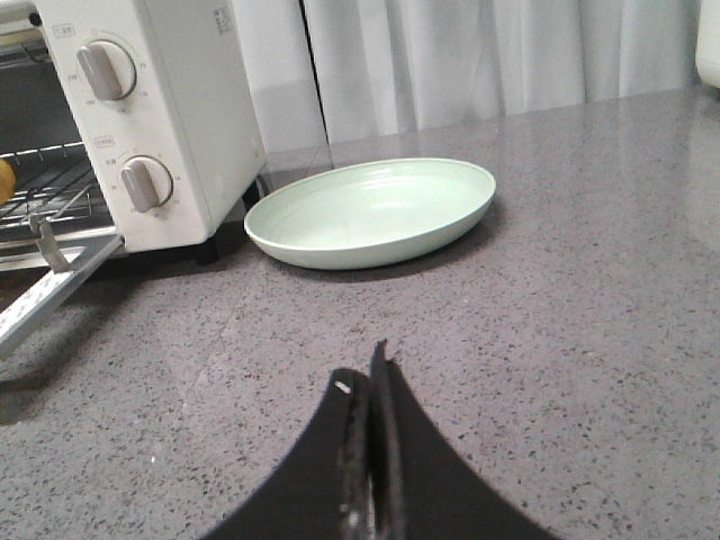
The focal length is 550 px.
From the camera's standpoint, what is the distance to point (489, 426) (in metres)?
0.229

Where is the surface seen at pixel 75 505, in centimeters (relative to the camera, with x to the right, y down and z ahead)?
(-11.5, 10.2, 23.0)

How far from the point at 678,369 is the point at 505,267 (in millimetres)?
127

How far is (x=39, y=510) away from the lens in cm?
23.1

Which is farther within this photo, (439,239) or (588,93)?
(588,93)

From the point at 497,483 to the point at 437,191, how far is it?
0.304 m

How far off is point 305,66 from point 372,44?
91mm

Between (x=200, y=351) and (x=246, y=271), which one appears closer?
(x=200, y=351)

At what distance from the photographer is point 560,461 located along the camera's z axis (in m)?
0.208

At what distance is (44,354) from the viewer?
1.152 ft

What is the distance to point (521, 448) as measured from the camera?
217 mm

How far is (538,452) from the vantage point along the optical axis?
21.3 centimetres

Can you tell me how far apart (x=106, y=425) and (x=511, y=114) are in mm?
622

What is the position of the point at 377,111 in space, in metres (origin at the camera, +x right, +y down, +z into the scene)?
(0.028, -0.194, 0.741)

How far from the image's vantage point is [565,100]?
70.7 centimetres

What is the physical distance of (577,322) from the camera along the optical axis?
11.24 inches

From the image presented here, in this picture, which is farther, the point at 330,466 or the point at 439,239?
the point at 439,239

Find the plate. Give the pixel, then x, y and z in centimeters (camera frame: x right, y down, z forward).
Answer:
(371,213), at (1.3, -3.8, 47.3)
